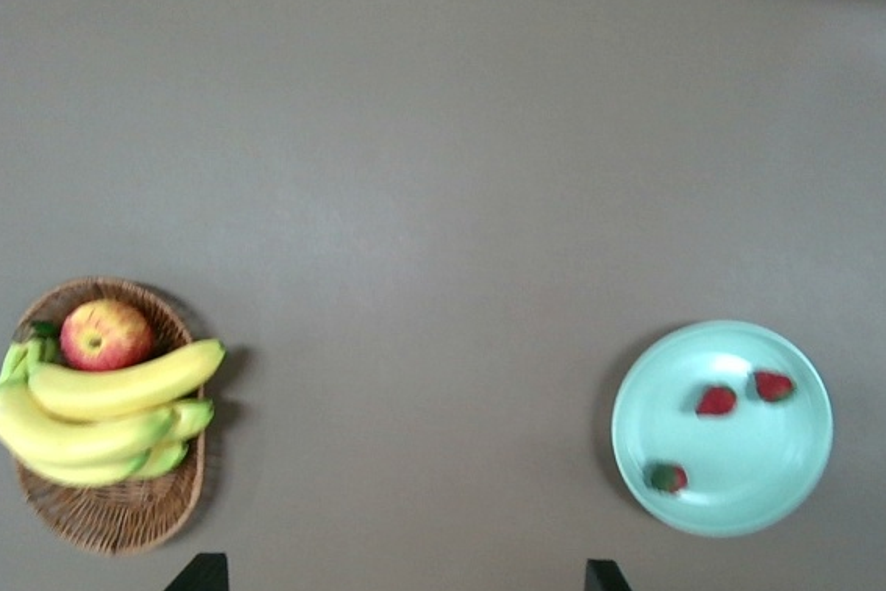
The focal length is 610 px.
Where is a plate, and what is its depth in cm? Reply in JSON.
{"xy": [755, 460], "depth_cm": 57.8}
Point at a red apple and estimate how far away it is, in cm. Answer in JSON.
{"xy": [105, 335], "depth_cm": 54.9}
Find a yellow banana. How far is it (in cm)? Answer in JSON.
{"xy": [77, 396], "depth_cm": 53.5}
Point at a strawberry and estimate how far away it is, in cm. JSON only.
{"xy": [716, 401], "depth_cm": 55.0}
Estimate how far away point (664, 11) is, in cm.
54.5
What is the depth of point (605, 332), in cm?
58.1
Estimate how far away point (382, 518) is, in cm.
62.0
